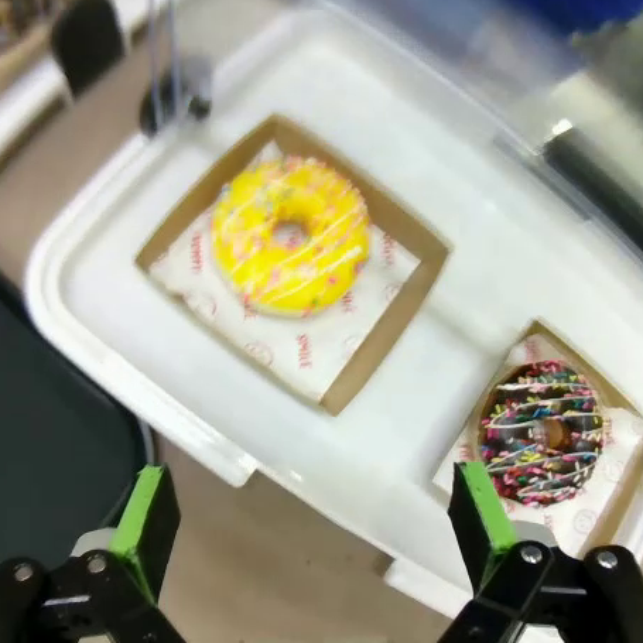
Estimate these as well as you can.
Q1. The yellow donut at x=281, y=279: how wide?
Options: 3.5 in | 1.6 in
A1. 3.5 in

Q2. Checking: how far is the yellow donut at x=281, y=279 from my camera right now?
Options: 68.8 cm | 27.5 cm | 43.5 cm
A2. 27.5 cm

